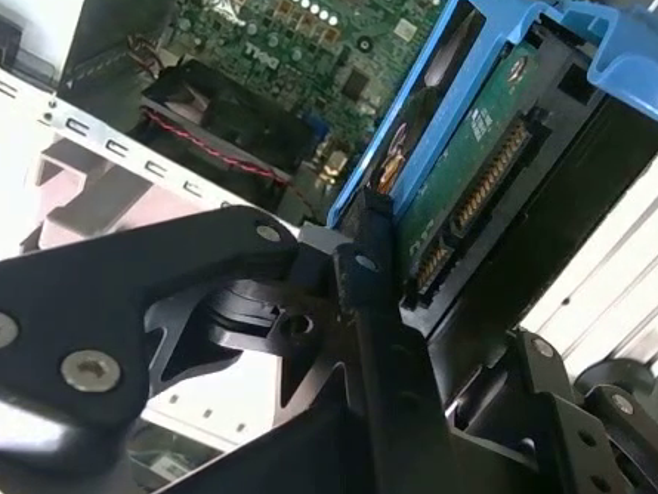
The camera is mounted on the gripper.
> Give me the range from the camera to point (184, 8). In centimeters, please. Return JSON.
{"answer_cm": 43.5}
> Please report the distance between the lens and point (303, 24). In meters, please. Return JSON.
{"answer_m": 0.429}
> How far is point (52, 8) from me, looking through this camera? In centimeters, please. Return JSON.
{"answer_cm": 30.8}
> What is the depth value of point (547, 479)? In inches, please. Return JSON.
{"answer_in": 3.3}
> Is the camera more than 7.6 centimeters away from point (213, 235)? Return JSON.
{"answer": true}
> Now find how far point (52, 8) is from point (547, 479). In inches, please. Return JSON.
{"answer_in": 12.6}
